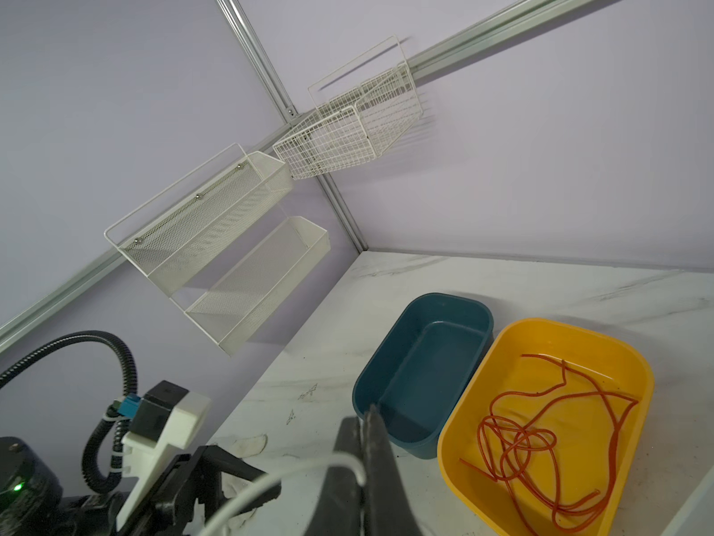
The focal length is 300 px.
From where this photo was taken, how far away is the spot at pixel column 650, row 148? In centimetres, please. Format: JSON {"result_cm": 39.3}
What depth does the camera see the spot at pixel column 671, row 157 at? In centimetres, please. Format: JSON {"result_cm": 38.6}
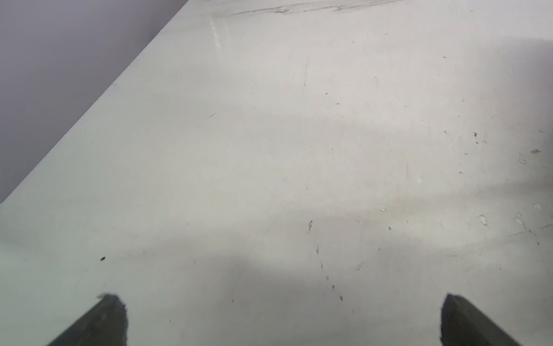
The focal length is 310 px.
From where this photo was taken, how far away is the spot at pixel column 192, row 91? In centimetres, please. Format: JSON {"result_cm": 26.4}
What depth does the camera see the spot at pixel column 399, row 301 at? In centimetres, please. Format: JSON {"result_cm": 15.9}
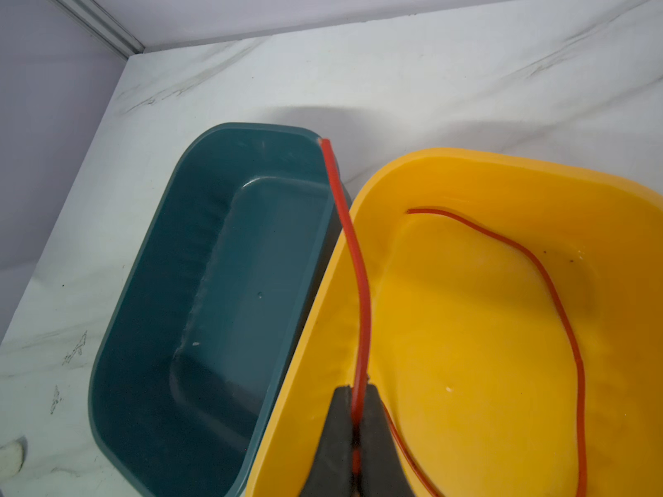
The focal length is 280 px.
From where this photo was taken, how far away is the spot at pixel column 456, row 301? In centimetres, please. Format: JSON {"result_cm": 18.9}
What depth does the camera see the spot at pixel column 617, row 133 at? In centimetres, please. Format: JSON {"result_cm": 17.2}
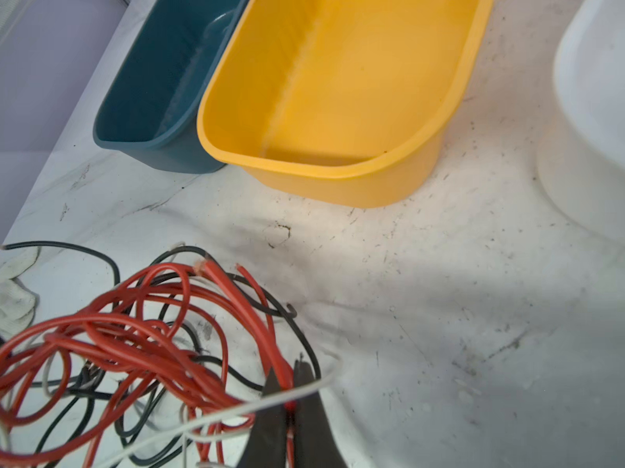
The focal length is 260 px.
From where this photo was taken, how far away is the spot at pixel column 186, row 123? In centimetres, please. Format: JSON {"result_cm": 18.4}
What depth does the camera see the spot at pixel column 3, row 212 at? In centimetres, please. Format: JSON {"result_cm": 43.1}
